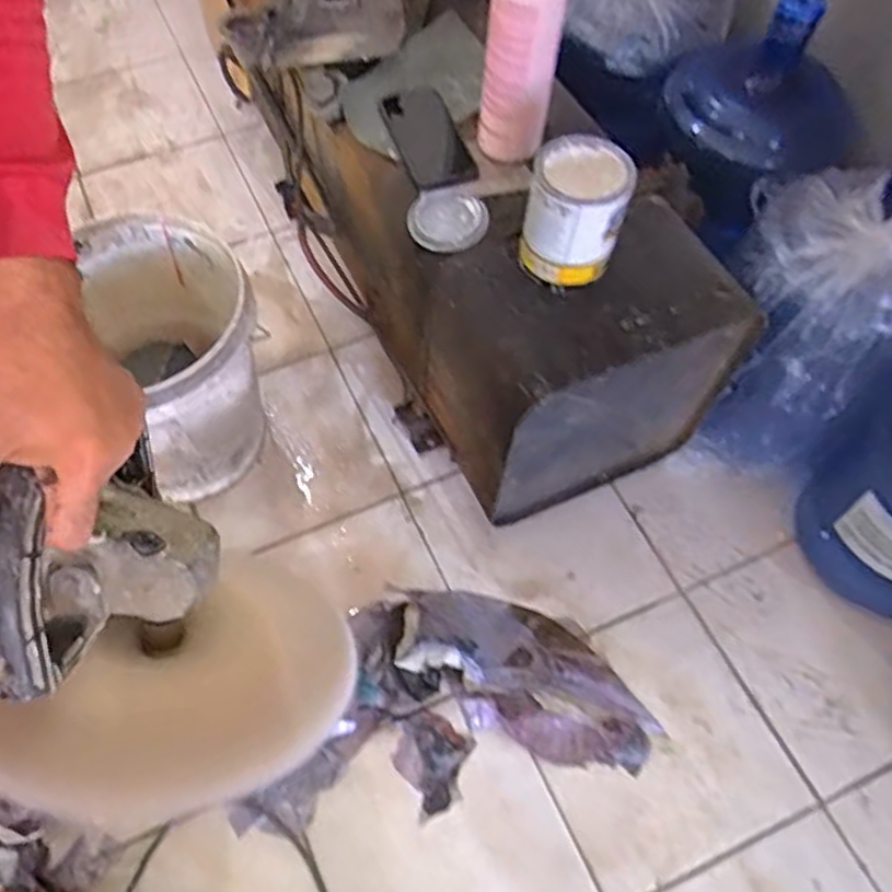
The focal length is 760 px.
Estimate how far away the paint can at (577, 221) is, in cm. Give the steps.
Edges: (591, 134), (563, 288)
Real span ≈ 16.8 cm
Span in pixels = sqrt((591 - 563)^2 + (288 - 134)^2) = 157 px
Depth = focal length * real span / span in pixels = 760 * 16.8 / 157 = 81.3 cm
